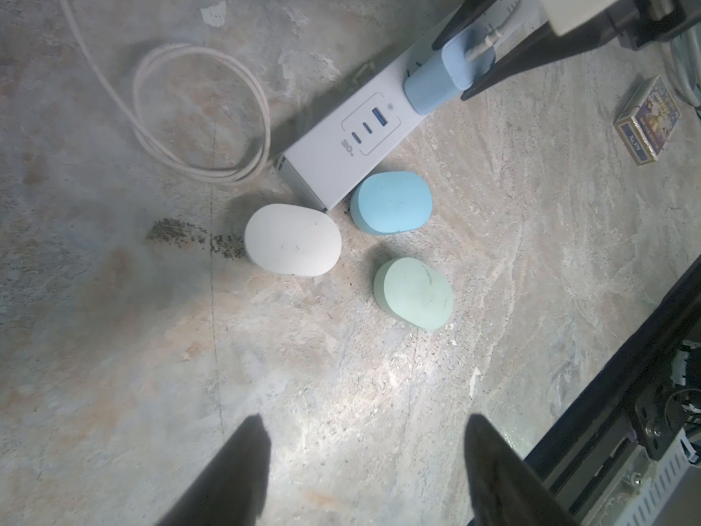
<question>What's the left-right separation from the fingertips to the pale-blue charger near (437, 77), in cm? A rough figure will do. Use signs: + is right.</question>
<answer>5</answer>
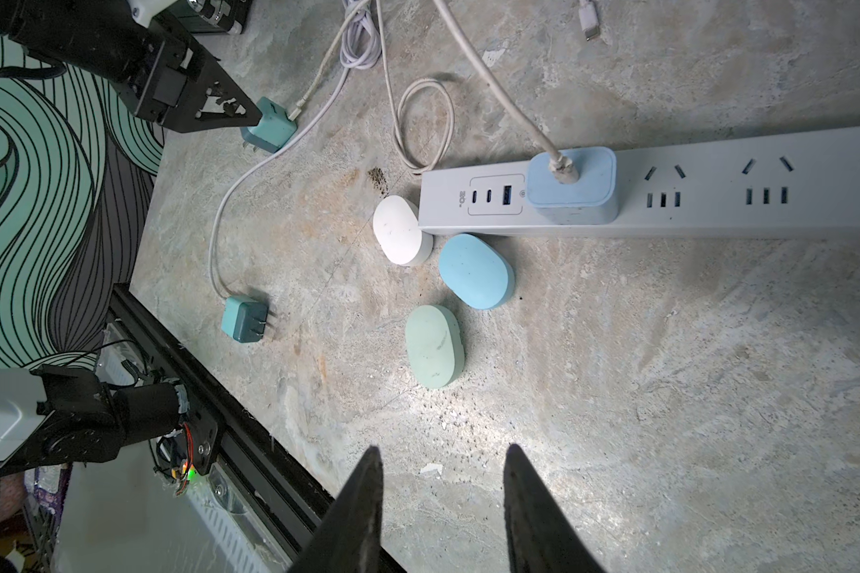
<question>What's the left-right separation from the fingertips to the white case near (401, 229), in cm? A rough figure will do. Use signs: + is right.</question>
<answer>-3</answer>
